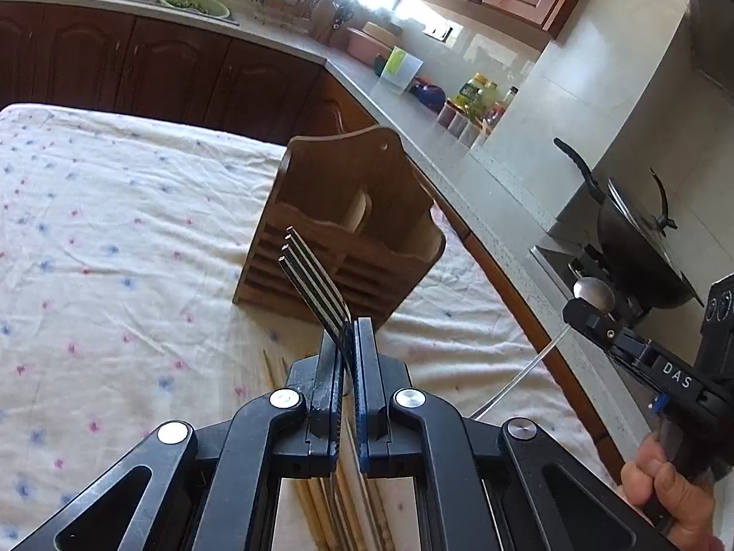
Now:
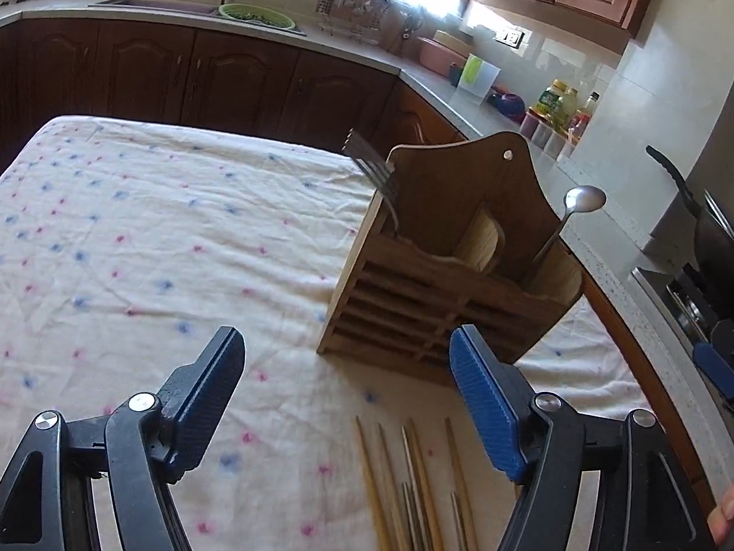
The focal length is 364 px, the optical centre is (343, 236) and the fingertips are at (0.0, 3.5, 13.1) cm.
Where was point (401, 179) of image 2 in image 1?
[297, 164]
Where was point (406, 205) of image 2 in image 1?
[300, 184]
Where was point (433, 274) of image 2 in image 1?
[314, 234]
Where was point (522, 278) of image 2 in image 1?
[396, 242]
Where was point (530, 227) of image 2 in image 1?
[404, 202]
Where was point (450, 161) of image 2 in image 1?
[337, 150]
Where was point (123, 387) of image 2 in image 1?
[82, 328]
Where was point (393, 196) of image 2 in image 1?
[289, 177]
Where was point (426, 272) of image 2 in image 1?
[310, 233]
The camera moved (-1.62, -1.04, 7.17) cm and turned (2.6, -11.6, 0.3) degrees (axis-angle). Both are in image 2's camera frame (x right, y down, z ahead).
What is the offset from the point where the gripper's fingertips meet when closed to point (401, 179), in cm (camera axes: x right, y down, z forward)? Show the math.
In image 1: (297, 164)
Lens distortion: too large to triangulate
Depth ≈ 23.5 cm
Right of the camera = (x − centre x) × depth ÷ focal length = (401 − 343) × 23.5 ÷ 364 = 3.7 cm
Down from the camera = (y − centre y) × depth ÷ focal length = (179 − 236) × 23.5 ÷ 364 = -3.7 cm
From the fingertips = (right, down, depth) − fingertips = (3.7, -3.7, 23.5) − (0.0, 3.5, 13.1) = (3.7, -7.2, 10.4) cm
Between the fingers? no
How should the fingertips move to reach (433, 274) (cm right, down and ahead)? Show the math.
In image 1: (314, 234)
Lens distortion: small
Corrected for the turn = (314, 234) rotated by (-2.6, 11.6, -0.3) degrees = (388, 251)
Parallax in x = 388 − 433 = -45 px
Pixels from centre = 388 − 343 = 45 px
Depth = (focal length × move right − pixels from centre × move ahead) ÷ parallax = (364 × (-1.62) − 45 × 7.17) ÷ (-45) = (-589.68 − 322.65) ÷ (-45) = -912.33 ÷ (-45) = 20.3 cm
Right of the camera = (x − centre x) × depth ÷ focal length = (433 − 343) × 20.3 ÷ 364 = 5.0 cm
Down from the camera = (y − centre y) × depth ÷ focal length = (274 − 236) × 20.3 ÷ 364 = 2.1 cm
From the fingertips = (right, down, depth) − fingertips = (5.0, 2.1, 20.3) − (0.0, 3.5, 13.1) = (5.0, -1.4, 7.2) cm
Between the fingers? no
